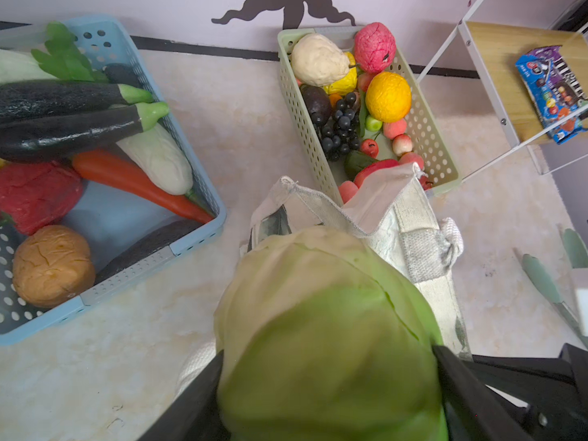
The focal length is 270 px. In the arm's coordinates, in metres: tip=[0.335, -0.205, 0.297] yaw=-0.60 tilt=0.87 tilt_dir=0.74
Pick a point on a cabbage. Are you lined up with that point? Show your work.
Cabbage: at (317, 282)
Spot straight below the gripper: (328, 367)
Gap right in the image ≈ -0.009 m
Gap up in the image ≈ 0.024 m
Image right, in the arm's axes = (cos(yaw), sin(yaw)) = (cos(-0.60), sin(-0.60)) = (0.825, -0.565)
Image up, in the arm's axes = (-sin(yaw), cos(yaw)) = (0.565, 0.825)
Move = gap right * image right + gap up * image up = -0.009 * (0.825, -0.565) + 0.024 * (0.565, 0.825) = (0.006, 0.025) m
Goal = tip + move = (0.335, -0.205) + (0.006, 0.025) = (0.341, -0.180) m
Length of the move = sqrt(0.006^2 + 0.025^2) = 0.026 m
Lined up (within 0.02 m)? 0.026 >= 0.02, so no
